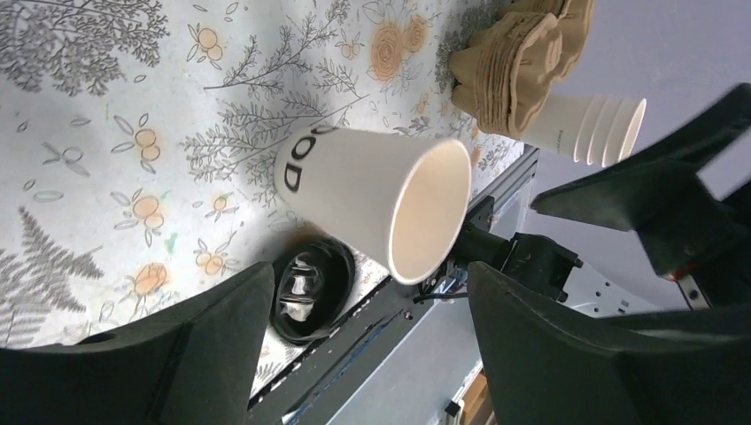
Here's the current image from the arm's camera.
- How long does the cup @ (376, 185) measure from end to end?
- 5 in.
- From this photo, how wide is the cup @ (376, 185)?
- 3 in.
